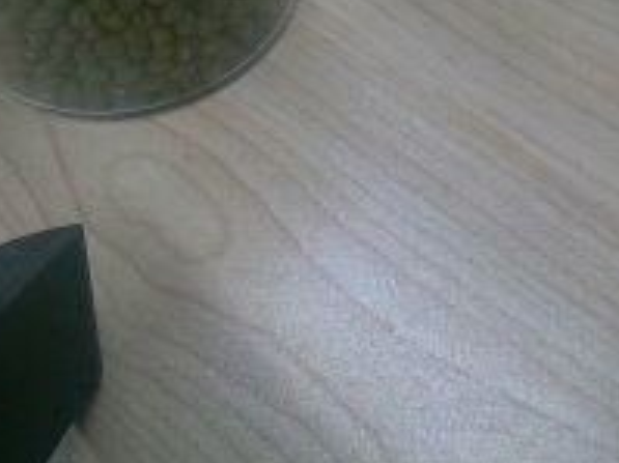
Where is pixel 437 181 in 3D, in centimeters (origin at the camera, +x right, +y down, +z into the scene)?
(2.0, -0.8, 10.6)

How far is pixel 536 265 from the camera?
0.098 m

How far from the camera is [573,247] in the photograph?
99 millimetres

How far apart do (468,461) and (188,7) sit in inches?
3.02

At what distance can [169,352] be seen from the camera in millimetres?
99

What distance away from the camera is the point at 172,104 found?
11.7 cm

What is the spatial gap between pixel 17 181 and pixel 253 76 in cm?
4.3

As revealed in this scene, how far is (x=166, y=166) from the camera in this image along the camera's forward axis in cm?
11.2

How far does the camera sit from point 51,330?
74 millimetres

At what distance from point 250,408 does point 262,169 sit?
0.038m

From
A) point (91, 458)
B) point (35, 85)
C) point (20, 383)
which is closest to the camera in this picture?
point (20, 383)

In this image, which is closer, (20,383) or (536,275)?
(20,383)

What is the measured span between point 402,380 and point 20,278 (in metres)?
0.050

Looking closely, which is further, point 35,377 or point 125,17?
point 125,17

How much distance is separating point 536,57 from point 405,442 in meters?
0.068

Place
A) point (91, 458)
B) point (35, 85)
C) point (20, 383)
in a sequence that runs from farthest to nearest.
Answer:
point (35, 85), point (91, 458), point (20, 383)

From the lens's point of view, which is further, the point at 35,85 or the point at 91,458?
the point at 35,85

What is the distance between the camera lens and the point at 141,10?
10.1cm

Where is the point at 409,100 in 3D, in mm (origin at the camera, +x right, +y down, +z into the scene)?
(17, -22, 113)

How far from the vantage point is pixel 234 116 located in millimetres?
115

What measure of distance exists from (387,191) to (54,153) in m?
0.056

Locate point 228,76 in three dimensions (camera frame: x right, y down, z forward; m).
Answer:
(-0.014, -0.027, 0.117)

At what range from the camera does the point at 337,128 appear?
11.2 cm
